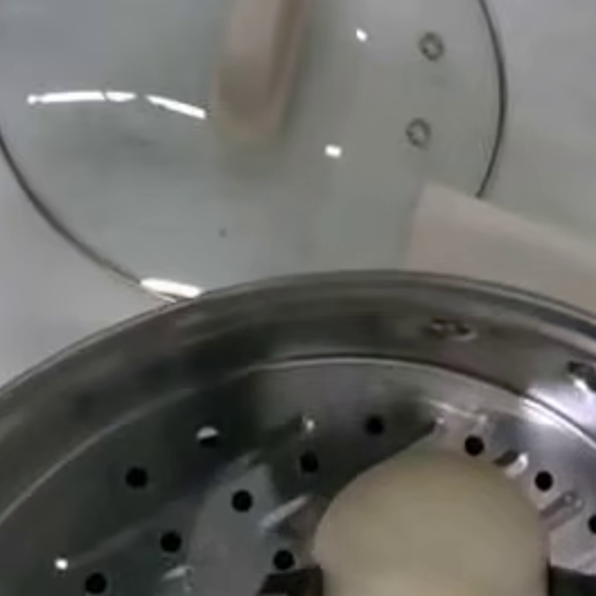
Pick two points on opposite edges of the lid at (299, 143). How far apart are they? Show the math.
Physical span ~ 26.4 cm
Edges: (1, 143), (500, 143)
Span in pixels = 500 - 1 = 499 px
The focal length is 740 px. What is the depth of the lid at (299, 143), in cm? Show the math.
Depth = focal length * physical span / span in pixels = 740 * 26.4 / 499 = 39.2 cm
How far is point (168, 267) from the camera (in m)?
0.378
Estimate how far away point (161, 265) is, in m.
0.378
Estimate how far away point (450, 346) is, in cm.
25.1
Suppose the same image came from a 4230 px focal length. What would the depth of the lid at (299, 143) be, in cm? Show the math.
Depth = focal length * physical span / span in pixels = 4230 * 26.4 / 499 = 223.8 cm
